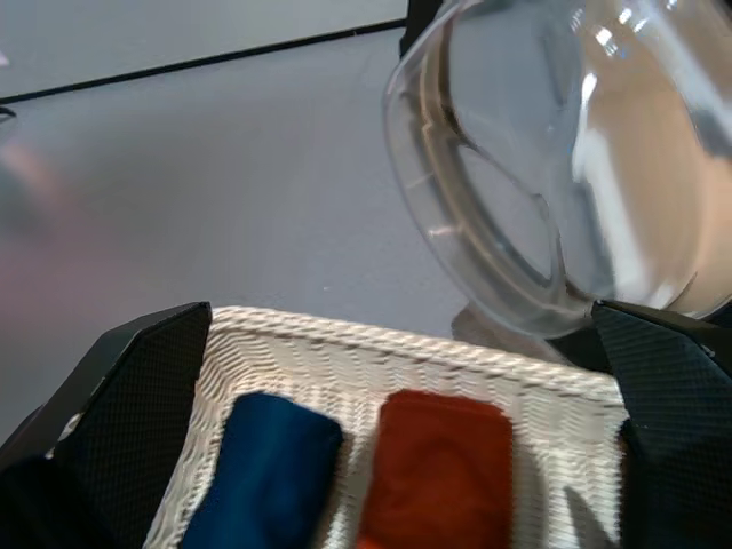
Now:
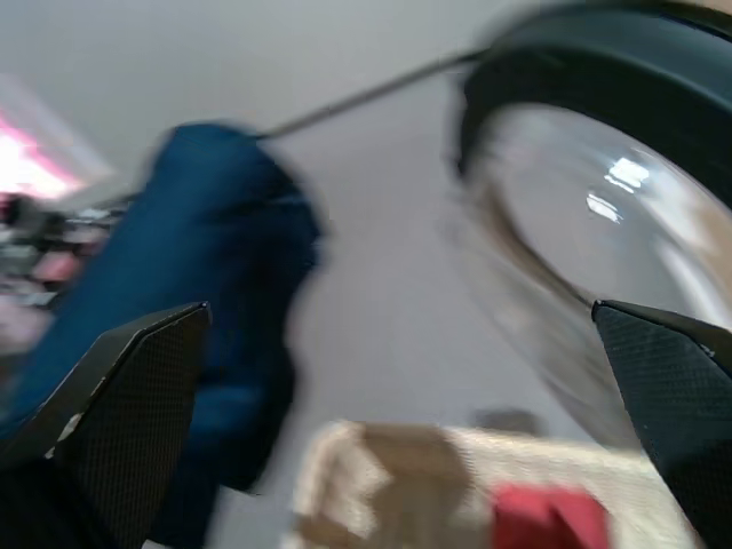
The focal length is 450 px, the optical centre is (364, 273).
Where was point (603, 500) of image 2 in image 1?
[514, 408]
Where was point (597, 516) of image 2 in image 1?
[504, 427]
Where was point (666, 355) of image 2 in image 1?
on the gripper
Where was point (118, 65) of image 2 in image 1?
out of view
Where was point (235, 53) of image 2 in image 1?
out of view
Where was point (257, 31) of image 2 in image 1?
out of view
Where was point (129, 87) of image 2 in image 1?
out of view
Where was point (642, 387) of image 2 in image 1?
on the gripper
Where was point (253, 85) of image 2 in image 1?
out of view
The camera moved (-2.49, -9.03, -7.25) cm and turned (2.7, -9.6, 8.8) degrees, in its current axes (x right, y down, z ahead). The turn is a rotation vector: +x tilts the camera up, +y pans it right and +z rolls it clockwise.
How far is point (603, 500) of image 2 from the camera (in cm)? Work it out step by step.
Match in image 1: (514, 408)
Lens distortion: small
Corrected for the turn = (514, 408) rotated by (-2.7, 9.6, -8.8) degrees = (630, 410)
Disparity in y = 410 - 500 = -90 px
Pixels from centre = 410 - 273 = 137 px
Depth = (focal length · move down - pixels from centre · move ahead) / disparity = (450 · (-9.03) - 137 · (-7.25)) / (-90) = (-4063.5 - (-993.25)) / (-90) = -3070.25 / (-90) = 34.1 cm
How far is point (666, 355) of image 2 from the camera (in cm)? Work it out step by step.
Match in image 1: it moves with the camera, so can't triangulate
Estimated depth ≈ 7.9 cm
